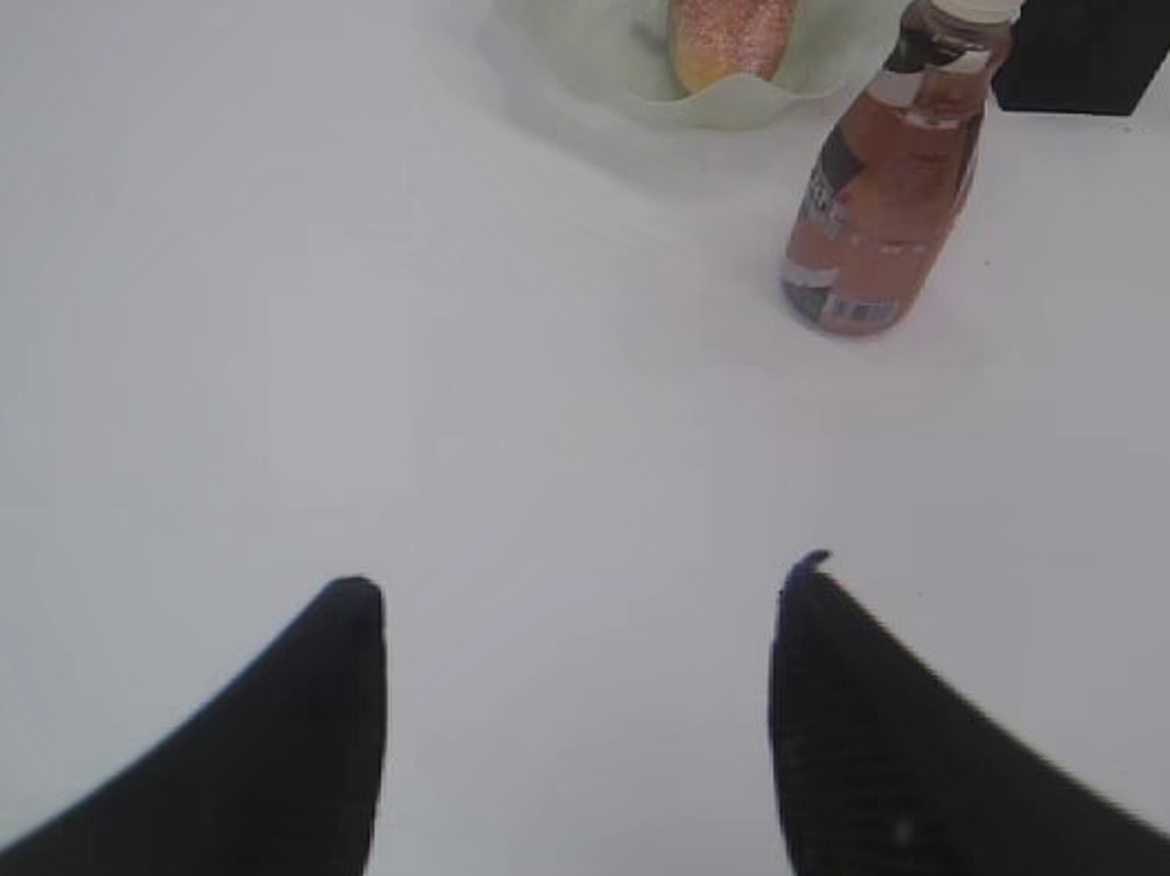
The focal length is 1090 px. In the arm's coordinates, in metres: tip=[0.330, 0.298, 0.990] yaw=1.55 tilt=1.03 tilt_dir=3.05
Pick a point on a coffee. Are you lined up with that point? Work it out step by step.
Coffee: at (894, 166)
Where the gripper would land if lowered vertically: below the picture
Offset right in the picture: about 0.134 m
Offset up in the picture: about 0.249 m
Picture right, in the arm's axes = (cos(yaw), sin(yaw)) = (cos(1.55), sin(1.55)) = (0.021, 1.000)
Picture up, in the arm's axes = (-sin(yaw), cos(yaw)) = (-1.000, 0.021)
Move = offset right * picture right + offset up * picture up = 0.134 * (0.021, 1.000) + 0.249 * (-1.000, 0.021) = (-0.246, 0.139) m
Target = tip + move = (0.330, 0.298) + (-0.246, 0.139) = (0.084, 0.437) m
Distance to move = sqrt((-0.246)^2 + 0.139^2) = 0.283 m
Lined up (within 0.02 m)? 0.283 >= 0.02, so no
